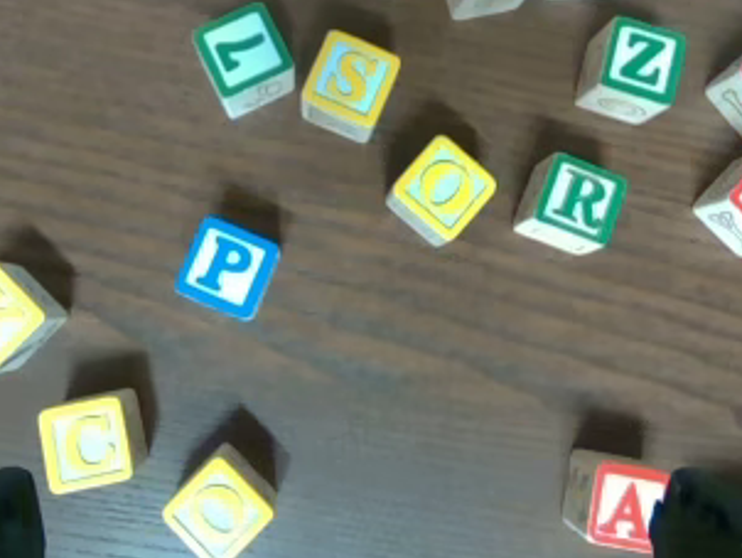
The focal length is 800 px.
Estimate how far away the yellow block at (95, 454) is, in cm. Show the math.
True span: about 3.1 cm
Edges: (83, 399), (102, 485)
Span in pixels = sqrt((102 - 83)^2 + (485 - 399)^2) = 88 px
Distance = focal length * true span / span in pixels = 800 * 3.1 / 88 = 28.2 cm
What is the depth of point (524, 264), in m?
0.328
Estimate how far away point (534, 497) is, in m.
0.319
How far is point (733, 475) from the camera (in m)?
0.323
